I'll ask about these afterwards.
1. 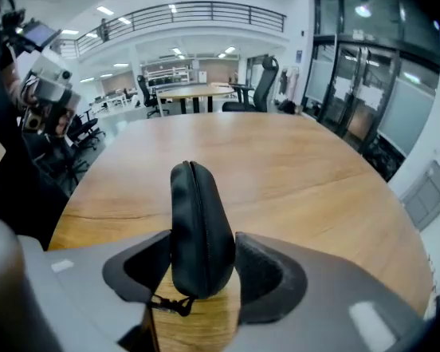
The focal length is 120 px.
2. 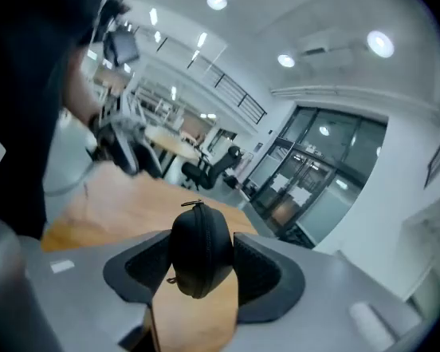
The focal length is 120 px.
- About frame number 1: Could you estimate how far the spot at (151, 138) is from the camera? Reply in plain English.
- The camera sees the spot at (151, 138) at a depth of 0.316 metres.
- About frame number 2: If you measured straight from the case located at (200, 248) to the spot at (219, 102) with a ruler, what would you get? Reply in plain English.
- The real-world distance between the case located at (200, 248) and the spot at (219, 102) is approximately 4.973 metres.
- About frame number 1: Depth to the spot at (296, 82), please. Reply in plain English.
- The distance from the camera to the spot at (296, 82) is 3.007 metres.
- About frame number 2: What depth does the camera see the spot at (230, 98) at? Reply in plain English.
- The image puts the spot at (230, 98) at a depth of 4.343 metres.
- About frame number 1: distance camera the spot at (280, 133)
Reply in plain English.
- The spot at (280, 133) is at a depth of 0.366 metres.
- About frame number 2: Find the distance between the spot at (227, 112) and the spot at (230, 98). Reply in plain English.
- From the spot at (227, 112) to the spot at (230, 98) it is 0.629 metres.
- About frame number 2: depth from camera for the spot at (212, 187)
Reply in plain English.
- The camera sees the spot at (212, 187) at a depth of 1.783 metres.
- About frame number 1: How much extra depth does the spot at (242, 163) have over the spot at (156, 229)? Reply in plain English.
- The additional distance from the camera to the spot at (242, 163), beyond the spot at (156, 229), is 0.102 metres.
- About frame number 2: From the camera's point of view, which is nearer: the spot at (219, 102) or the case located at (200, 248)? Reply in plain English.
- Looking at the spot at (219, 102) and the case located at (200, 248), what sits nearer the lens is the case located at (200, 248).
